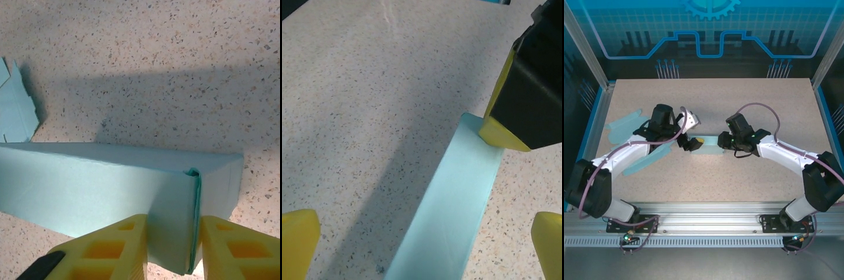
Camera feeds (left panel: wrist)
Tell me the along-axis distance from the gripper's tips to the sheets at pixel (x=8, y=111). Answer in a sentence.
Counting only the direction the gripper points, the sheets at pixel (x=8, y=111) are ahead of the jaw tips by 9.0 inches.
How big is the sideways gap from the hand to the sheets at pixel (x=8, y=111), and which way? Answer in a sentence.
With respect to the gripper tips, the lateral displacement of the sheets at pixel (x=8, y=111) is 9.0 inches to the left.
